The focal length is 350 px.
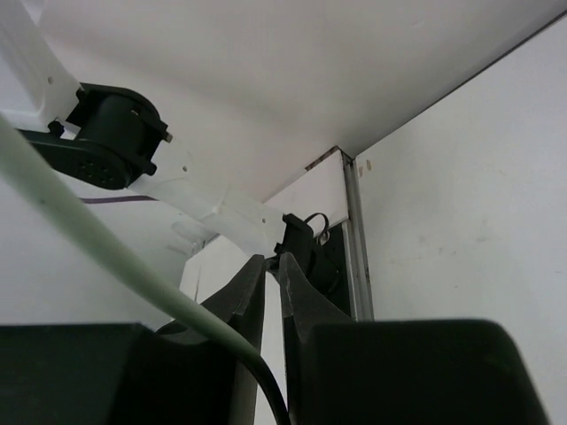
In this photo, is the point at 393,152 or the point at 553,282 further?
the point at 393,152

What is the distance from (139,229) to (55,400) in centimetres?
104.7

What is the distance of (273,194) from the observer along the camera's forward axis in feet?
2.84

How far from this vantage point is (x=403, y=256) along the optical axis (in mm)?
483

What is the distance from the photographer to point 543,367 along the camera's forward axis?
308 millimetres

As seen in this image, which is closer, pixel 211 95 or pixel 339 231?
pixel 339 231

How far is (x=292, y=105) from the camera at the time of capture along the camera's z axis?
687 millimetres

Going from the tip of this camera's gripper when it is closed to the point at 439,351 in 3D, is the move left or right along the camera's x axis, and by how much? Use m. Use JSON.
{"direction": "right", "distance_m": 0.019}

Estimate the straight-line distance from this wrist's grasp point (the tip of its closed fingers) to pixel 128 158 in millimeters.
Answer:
261

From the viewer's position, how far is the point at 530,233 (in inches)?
14.65

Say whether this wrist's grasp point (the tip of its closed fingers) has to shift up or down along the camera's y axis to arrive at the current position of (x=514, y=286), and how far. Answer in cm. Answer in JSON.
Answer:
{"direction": "down", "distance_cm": 5.5}

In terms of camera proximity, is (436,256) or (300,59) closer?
(436,256)

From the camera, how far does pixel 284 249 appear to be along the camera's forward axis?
18.31 inches

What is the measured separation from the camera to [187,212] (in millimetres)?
422

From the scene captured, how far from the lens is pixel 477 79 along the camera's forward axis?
541 millimetres

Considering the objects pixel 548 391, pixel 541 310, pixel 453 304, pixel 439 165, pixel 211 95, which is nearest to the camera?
pixel 548 391

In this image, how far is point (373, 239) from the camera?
54.1cm

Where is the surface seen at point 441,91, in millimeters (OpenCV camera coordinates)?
(299, -236, 664)

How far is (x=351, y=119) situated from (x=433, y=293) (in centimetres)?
41.1

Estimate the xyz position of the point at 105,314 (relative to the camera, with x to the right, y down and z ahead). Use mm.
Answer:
(-719, 399, 1390)

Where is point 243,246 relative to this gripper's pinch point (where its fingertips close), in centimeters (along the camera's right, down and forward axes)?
(-4.9, 2.2, 30.6)

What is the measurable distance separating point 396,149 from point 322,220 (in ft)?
0.59

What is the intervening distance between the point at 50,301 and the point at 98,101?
1252 mm

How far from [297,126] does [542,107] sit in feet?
1.37

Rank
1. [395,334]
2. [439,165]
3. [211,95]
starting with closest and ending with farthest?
[395,334] → [439,165] → [211,95]

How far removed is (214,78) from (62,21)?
0.832 ft

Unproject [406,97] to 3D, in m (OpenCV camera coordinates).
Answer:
(0.234, -0.227, 0.675)
